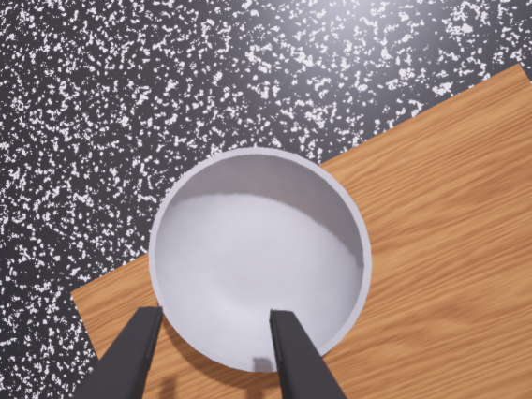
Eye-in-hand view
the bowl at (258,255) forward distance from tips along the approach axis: 59 mm
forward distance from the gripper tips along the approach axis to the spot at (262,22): 112 mm
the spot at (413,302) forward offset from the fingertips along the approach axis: 41 mm
